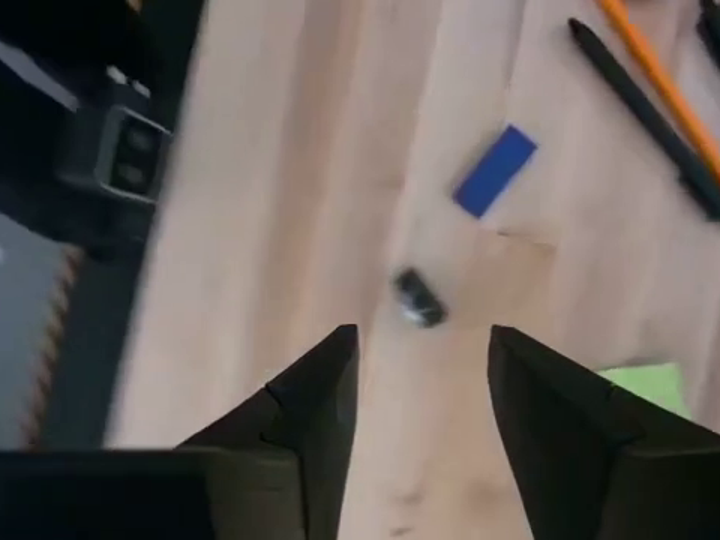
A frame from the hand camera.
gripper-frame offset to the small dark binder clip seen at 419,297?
Right 0.7 cm, down 5.3 cm and forward 14.8 cm
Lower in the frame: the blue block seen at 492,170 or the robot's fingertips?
The robot's fingertips
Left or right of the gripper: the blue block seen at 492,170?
right
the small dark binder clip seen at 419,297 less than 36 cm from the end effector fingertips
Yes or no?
Yes
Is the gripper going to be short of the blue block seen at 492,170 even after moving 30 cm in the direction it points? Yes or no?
No
